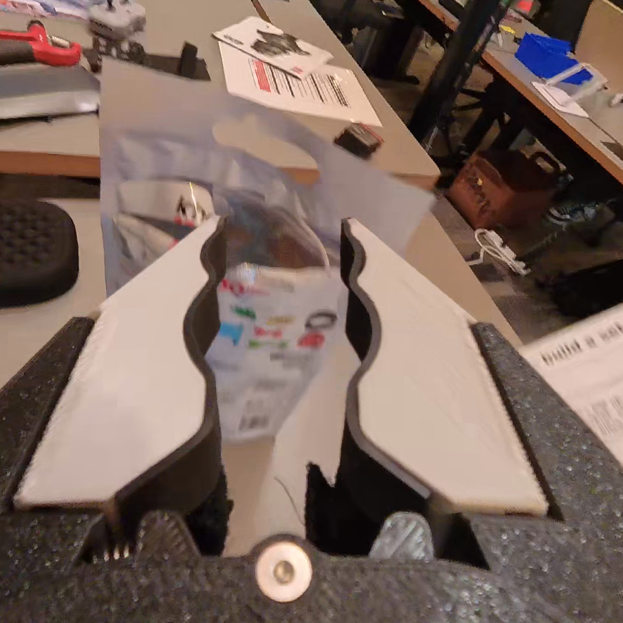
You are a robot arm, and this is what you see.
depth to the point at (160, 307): 95 millimeters.
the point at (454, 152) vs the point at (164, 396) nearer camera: The point at (164, 396).
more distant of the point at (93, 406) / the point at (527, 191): The point at (527, 191).
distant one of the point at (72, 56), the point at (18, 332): The point at (72, 56).
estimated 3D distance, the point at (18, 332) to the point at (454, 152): 2616 millimeters.
